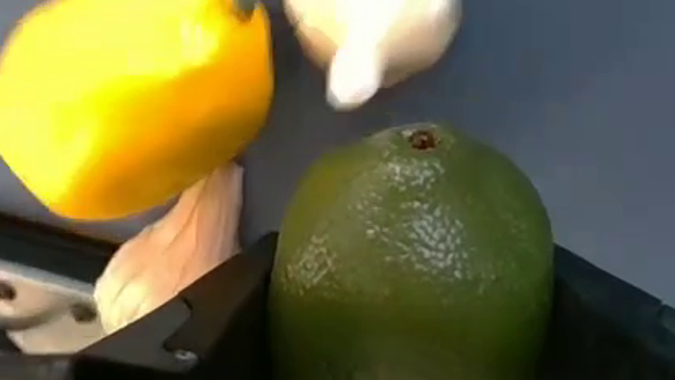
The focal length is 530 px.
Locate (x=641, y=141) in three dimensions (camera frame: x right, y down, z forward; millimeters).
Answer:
(76, -12, 130)

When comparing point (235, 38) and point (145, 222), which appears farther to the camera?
point (145, 222)

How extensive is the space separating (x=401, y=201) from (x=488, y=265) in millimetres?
15

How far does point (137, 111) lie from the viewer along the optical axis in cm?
9.9

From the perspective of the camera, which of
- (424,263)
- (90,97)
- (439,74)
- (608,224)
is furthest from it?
(608,224)

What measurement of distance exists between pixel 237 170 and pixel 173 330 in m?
0.092

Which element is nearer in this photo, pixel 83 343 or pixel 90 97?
pixel 90 97

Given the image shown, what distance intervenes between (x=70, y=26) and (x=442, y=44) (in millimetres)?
73

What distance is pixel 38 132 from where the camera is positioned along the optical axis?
0.341 ft

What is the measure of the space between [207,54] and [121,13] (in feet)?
0.060

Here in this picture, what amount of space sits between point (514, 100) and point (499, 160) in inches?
1.98

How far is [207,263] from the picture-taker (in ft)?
0.492

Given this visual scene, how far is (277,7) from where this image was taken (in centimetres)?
12.3

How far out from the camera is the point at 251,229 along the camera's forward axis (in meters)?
0.175

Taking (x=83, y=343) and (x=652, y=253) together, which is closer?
(x=652, y=253)

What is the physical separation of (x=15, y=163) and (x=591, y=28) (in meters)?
0.127

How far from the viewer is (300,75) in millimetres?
134

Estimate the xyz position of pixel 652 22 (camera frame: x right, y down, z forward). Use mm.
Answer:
(68, -36, 110)

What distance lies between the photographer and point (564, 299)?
0.080 metres

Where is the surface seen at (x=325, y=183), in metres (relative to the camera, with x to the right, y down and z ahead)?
(-0.002, -0.001, 0.084)

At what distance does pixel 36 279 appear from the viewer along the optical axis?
0.594ft

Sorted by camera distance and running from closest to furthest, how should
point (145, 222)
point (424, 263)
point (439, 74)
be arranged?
point (424, 263) < point (439, 74) < point (145, 222)

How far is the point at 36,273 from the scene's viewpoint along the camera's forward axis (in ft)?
0.597
